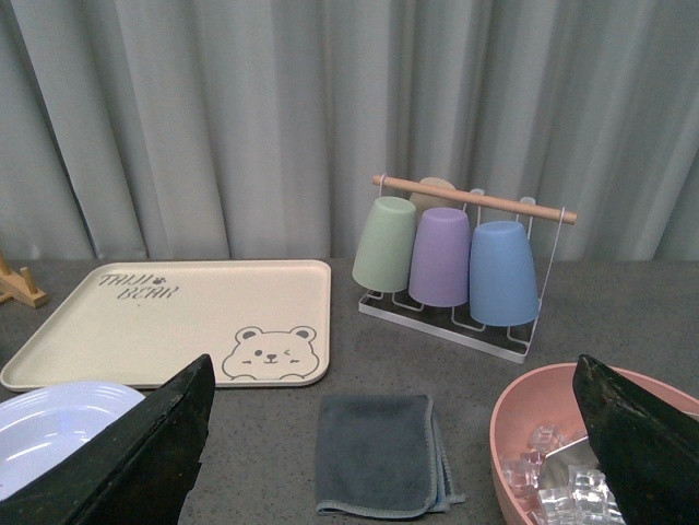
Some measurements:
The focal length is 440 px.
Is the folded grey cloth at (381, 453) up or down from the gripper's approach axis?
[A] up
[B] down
[B]
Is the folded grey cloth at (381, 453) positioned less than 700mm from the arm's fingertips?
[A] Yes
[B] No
[A]
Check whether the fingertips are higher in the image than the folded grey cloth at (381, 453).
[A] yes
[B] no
[A]
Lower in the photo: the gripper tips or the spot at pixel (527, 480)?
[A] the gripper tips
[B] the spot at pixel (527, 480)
[B]
